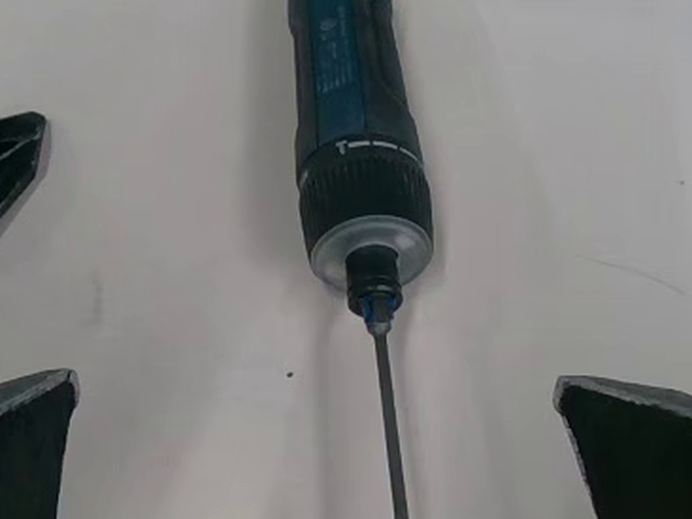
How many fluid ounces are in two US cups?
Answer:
16 fluid ounces
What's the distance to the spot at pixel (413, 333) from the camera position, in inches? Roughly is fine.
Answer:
8
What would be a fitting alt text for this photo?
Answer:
A cordless screwdriver with a long, thin bit lies on a pale surface between dark gripper fingers.
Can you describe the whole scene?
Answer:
A dark power tool with a blue panel lies on a whitish surface, with its thin metal shaft pointing toward the bottom of the picture. Dark, angular gripper parts show at the left and right edges. The surface is mostly bare apart from soft shadows and a few small specks and faint marks.
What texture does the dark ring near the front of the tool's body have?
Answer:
It is ribbed, with fine ridges running around it.
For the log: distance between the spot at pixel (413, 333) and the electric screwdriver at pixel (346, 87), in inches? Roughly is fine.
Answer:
3
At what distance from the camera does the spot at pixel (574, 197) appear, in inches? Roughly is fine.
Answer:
10
